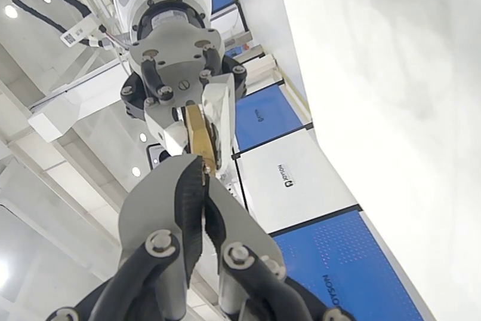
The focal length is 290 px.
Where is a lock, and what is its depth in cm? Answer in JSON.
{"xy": [196, 134], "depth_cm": 15.3}
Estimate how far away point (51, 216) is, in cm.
379.4
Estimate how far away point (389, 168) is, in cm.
39.4
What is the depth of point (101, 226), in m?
4.632
